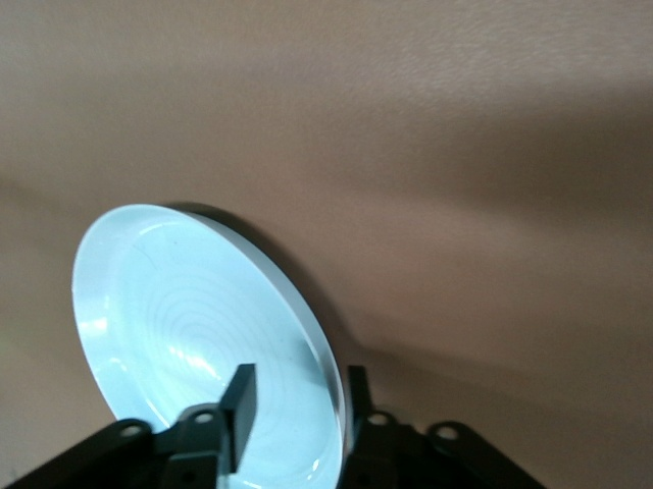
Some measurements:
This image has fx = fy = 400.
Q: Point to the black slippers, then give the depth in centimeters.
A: Not in view
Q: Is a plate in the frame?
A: Yes
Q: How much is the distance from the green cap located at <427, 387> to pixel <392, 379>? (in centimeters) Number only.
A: Not in this picture
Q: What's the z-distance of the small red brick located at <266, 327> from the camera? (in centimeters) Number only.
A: Not visible
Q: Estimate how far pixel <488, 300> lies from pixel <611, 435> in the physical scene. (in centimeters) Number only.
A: 5.8
